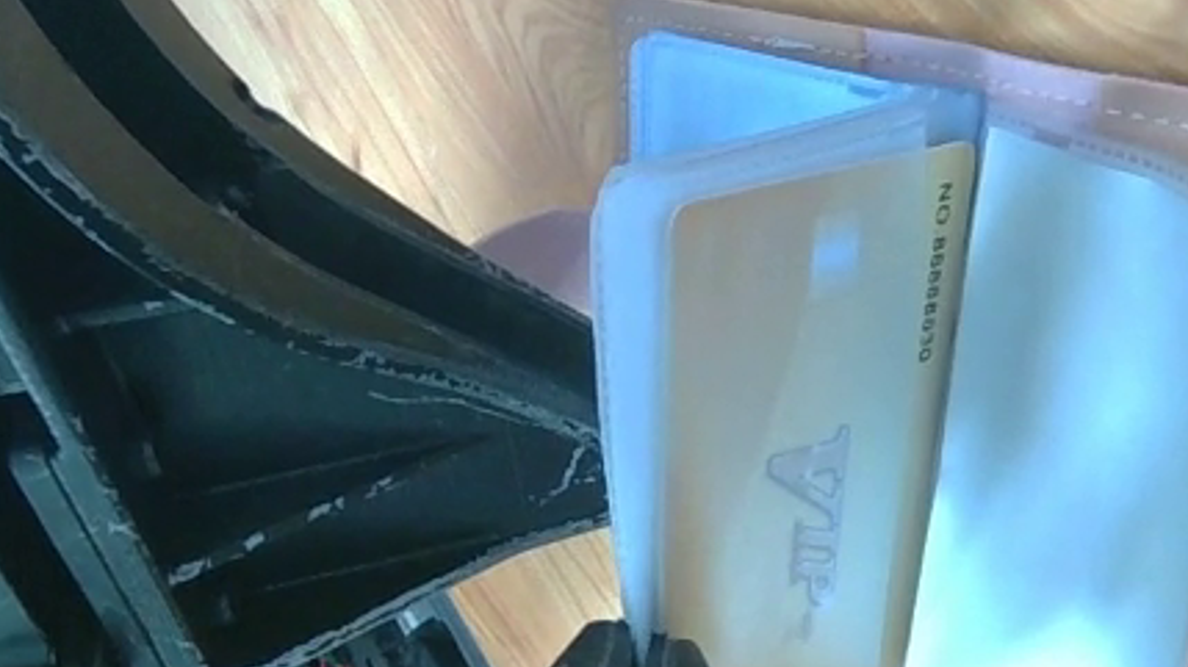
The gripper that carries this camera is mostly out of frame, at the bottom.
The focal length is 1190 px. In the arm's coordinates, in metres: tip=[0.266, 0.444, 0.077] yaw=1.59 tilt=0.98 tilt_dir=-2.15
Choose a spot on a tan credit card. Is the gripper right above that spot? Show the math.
Tan credit card: pixel (815, 258)
Spot straight below the gripper: (797, 589)
Error right in the image ≈ 0.008 m
Error up in the image ≈ 0.048 m
Image right, in the arm's axes = (cos(yaw), sin(yaw)) = (cos(1.59), sin(1.59)) = (-0.019, 1.000)
Image up, in the arm's axes = (-sin(yaw), cos(yaw)) = (-1.000, -0.019)
Move = error right · image right + error up · image up = 0.008 · (-0.019, 1.000) + 0.048 · (-1.000, -0.019) = (-0.048, 0.007) m
Goal = tip + move = (0.266, 0.444) + (-0.048, 0.007) = (0.218, 0.451) m
Distance to move = √((-0.048)² + 0.007²) = 0.049 m
Lined up (within 0.02 m)? 0.049 ≥ 0.02, so no
